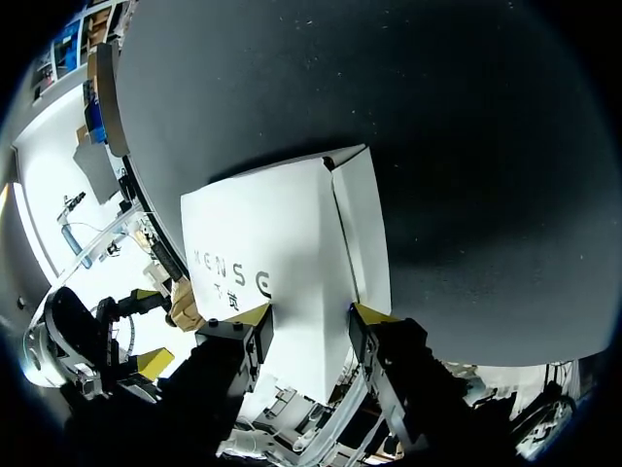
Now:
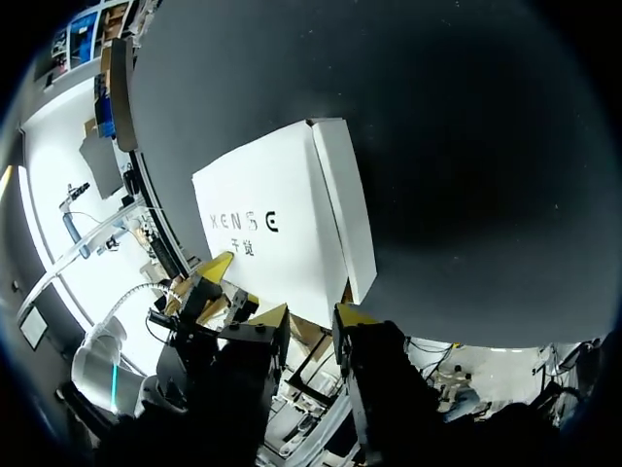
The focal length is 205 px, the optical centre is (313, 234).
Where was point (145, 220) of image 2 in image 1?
[144, 223]
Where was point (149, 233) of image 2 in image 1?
[149, 236]
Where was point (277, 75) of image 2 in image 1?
[274, 80]
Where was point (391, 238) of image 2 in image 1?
[415, 277]
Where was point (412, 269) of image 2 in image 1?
[433, 304]
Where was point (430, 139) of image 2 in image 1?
[474, 179]
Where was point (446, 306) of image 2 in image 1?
[463, 333]
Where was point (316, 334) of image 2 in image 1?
hidden
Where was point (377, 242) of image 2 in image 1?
[399, 279]
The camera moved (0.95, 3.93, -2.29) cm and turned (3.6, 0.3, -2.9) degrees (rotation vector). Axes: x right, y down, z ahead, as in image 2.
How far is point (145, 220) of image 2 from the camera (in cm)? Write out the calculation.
In image 1: (144, 223)
Lens distortion: too large to triangulate
Depth ≈ 124.5 cm
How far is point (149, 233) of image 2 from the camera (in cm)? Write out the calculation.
In image 1: (149, 236)
Lens distortion: too large to triangulate
Depth ≈ 125.0 cm
